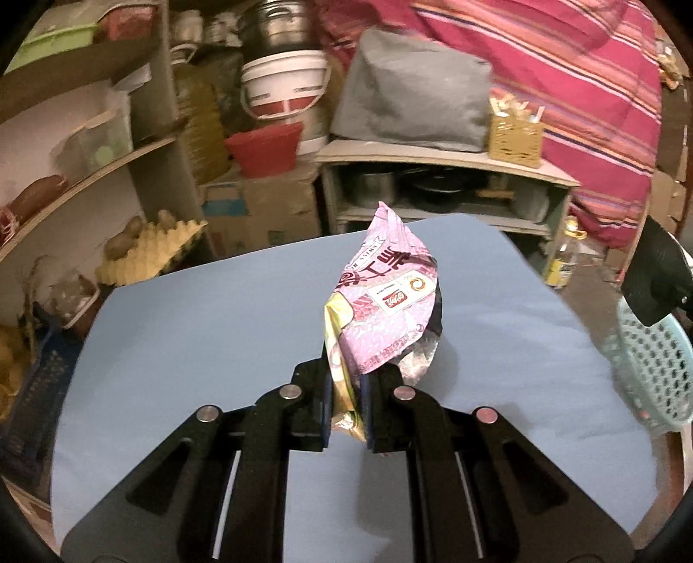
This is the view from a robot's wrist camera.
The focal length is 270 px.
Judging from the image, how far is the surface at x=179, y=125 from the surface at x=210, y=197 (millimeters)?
230mm
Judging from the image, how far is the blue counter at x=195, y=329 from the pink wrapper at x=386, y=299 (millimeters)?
291mm
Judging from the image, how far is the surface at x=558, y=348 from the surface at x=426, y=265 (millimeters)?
255mm
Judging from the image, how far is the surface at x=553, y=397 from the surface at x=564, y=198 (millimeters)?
682mm
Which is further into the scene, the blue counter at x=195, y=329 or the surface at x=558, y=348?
The blue counter at x=195, y=329
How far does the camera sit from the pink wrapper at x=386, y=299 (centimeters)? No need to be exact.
10cm
